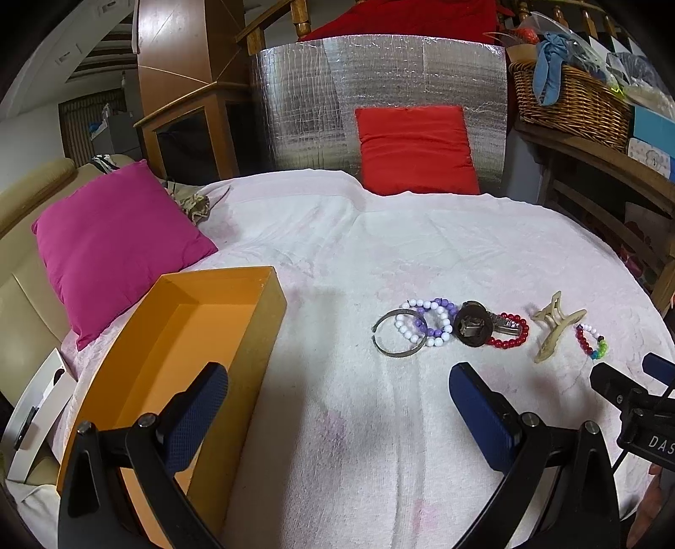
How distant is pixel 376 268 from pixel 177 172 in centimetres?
95.5

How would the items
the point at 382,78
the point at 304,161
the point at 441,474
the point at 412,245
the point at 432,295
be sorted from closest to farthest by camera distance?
the point at 441,474
the point at 432,295
the point at 412,245
the point at 382,78
the point at 304,161

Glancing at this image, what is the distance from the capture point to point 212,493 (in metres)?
0.131

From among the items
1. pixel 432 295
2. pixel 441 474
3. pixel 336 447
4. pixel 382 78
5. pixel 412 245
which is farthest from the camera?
pixel 382 78

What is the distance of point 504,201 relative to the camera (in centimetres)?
58.5

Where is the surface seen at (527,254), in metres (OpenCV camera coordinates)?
(0.338, -0.061, 0.367)

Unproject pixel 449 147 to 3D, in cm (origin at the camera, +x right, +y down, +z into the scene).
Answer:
(37.8, -47.4, 71.5)

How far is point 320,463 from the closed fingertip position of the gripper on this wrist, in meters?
0.119

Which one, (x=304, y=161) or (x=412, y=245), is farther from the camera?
(x=304, y=161)

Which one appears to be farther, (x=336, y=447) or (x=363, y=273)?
(x=363, y=273)

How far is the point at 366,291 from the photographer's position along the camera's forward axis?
33.7cm

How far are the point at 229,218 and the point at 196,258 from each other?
0.516ft

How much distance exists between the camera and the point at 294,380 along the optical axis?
0.810ft

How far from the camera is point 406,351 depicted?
0.259 meters

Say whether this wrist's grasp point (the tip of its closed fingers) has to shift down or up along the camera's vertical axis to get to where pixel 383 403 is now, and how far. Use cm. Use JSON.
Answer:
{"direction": "down", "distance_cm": 6.9}

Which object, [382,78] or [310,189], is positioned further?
[382,78]

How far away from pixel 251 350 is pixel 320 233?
0.324 m

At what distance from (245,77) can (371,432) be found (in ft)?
3.863

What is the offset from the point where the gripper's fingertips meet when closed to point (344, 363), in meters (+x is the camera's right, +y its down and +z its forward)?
(0.009, 0.041, 0.127)

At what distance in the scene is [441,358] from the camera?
24.4 centimetres

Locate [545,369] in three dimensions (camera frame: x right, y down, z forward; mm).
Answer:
(224, 86, 200)

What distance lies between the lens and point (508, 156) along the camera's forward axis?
0.813m

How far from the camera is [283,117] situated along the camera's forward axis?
0.855m

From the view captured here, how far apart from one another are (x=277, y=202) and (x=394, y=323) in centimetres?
43.7

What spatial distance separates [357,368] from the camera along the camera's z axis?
0.251m

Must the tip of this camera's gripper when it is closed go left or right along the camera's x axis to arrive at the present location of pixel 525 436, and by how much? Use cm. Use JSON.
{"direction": "right", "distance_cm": 5.7}

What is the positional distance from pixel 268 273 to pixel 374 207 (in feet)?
1.273
